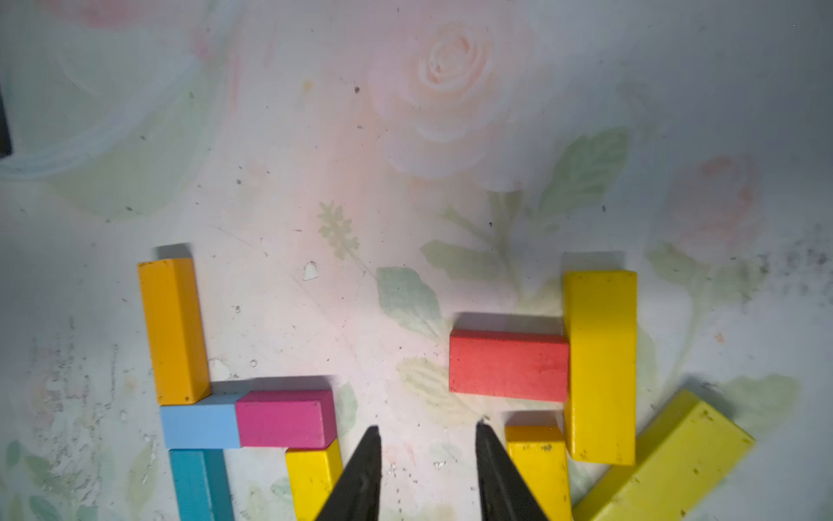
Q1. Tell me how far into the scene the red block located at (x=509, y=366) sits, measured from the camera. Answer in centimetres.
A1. About 15.2 cm.

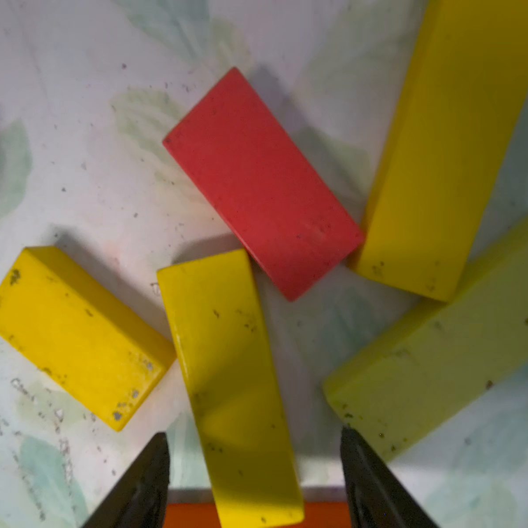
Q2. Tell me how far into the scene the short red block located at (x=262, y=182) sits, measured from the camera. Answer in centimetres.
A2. About 8.7 cm.

